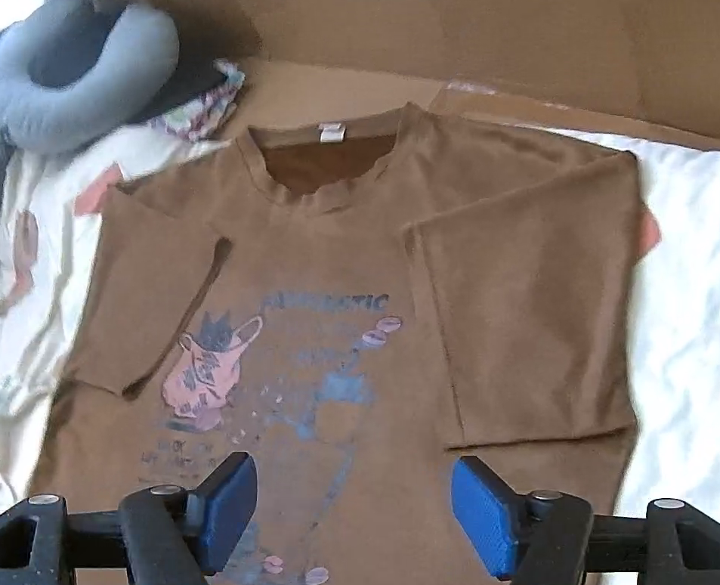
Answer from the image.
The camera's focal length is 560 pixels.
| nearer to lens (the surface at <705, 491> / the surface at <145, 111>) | The surface at <705, 491> |
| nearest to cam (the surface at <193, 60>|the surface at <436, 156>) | The surface at <436, 156> |
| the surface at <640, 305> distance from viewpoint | 36.1 centimetres |
